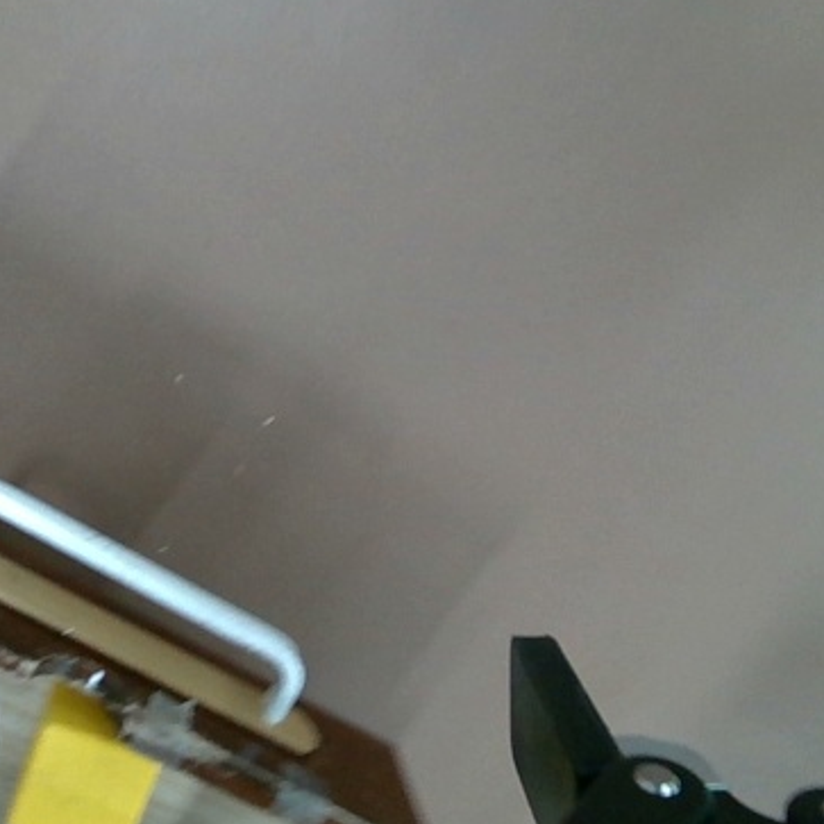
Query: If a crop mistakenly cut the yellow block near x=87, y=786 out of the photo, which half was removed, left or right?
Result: left
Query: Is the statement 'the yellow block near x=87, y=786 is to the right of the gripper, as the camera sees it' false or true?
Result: false
